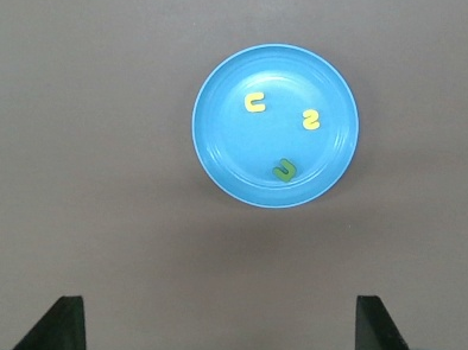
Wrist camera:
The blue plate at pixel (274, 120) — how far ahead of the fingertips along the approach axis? 16.0 inches along the approach axis.
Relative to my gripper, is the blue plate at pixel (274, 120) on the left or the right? Right, that's it.
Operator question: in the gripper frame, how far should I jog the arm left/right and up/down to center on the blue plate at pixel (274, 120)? You'd move 1.5 inches to the right and 1.6 inches up.
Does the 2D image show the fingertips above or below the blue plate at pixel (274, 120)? In the 2D image, the fingertips are below the blue plate at pixel (274, 120).
